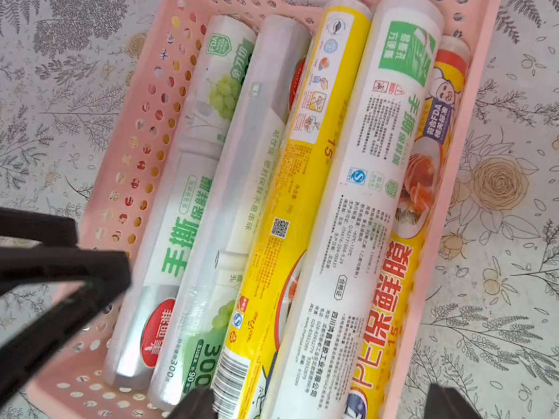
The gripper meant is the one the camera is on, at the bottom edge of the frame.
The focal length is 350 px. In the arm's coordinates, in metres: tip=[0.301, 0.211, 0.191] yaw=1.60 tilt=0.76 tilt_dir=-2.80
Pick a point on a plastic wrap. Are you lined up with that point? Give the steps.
Plastic wrap: at (342, 231)
Where the gripper would land, going straight down: (379, 354)
Error right in the picture ≈ -0.016 m
Error up in the picture ≈ 0.070 m
Picture right, in the arm's axes = (cos(yaw), sin(yaw)) = (cos(1.60), sin(1.60)) = (-0.029, 1.000)
Picture up, in the arm's axes = (-sin(yaw), cos(yaw)) = (-1.000, -0.029)
Move = error right · picture right + error up · picture up = -0.016 · (-0.029, 1.000) + 0.070 · (-1.000, -0.029) = (-0.070, -0.018) m
Target = tip + move = (0.301, 0.211) + (-0.070, -0.018) = (0.231, 0.193) m
Length of the move = √((-0.070)² + (-0.018)²) = 0.072 m
Lined up (within 0.02 m)? 0.072 ≥ 0.02, so no
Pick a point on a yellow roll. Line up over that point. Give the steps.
Yellow roll: at (391, 317)
Where the gripper would land, going straight down: (379, 354)
Error right in the picture ≈ 0.009 m
Error up in the picture ≈ 0.022 m
Picture right, in the arm's axes = (cos(yaw), sin(yaw)) = (cos(1.60), sin(1.60)) = (-0.029, 1.000)
Picture up, in the arm's axes = (-sin(yaw), cos(yaw)) = (-1.000, -0.029)
Move = error right · picture right + error up · picture up = 0.009 · (-0.029, 1.000) + 0.022 · (-1.000, -0.029) = (-0.022, 0.008) m
Target = tip + move = (0.301, 0.211) + (-0.022, 0.008) = (0.279, 0.219) m
Length of the move = √((-0.022)² + 0.008²) = 0.023 m
Already lined up (within 0.02 m)? 0.023 ≥ 0.02, so no
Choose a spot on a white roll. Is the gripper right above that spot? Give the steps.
White roll: at (176, 242)
Where the gripper would land, going straight down: (379, 354)
Error right in the picture ≈ -0.168 m
Error up in the picture ≈ 0.076 m
Picture right, in the arm's axes = (cos(yaw), sin(yaw)) = (cos(1.60), sin(1.60)) = (-0.029, 1.000)
Picture up, in the arm's axes = (-sin(yaw), cos(yaw)) = (-1.000, -0.029)
Move = error right · picture right + error up · picture up = -0.168 · (-0.029, 1.000) + 0.076 · (-1.000, -0.029) = (-0.071, -0.170) m
Target = tip + move = (0.301, 0.211) + (-0.071, -0.170) = (0.230, 0.041) m
Length of the move = √((-0.071)² + (-0.170)²) = 0.184 m
Lined up (within 0.02 m)? 0.184 ≥ 0.02, so no
